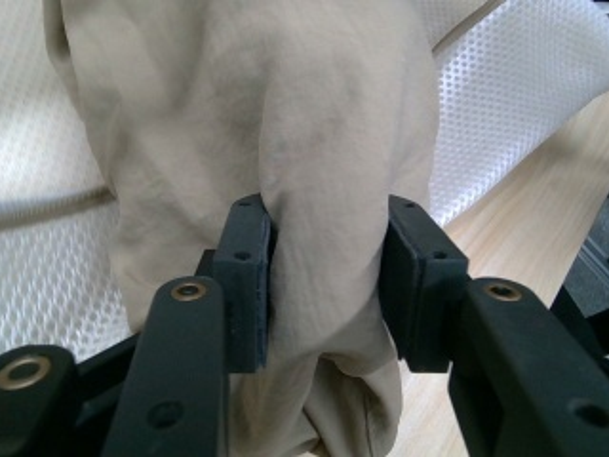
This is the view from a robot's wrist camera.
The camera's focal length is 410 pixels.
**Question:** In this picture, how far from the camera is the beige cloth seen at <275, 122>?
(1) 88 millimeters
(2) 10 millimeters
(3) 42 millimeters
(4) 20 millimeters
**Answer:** (1)

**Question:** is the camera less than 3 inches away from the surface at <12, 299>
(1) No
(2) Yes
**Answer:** (1)

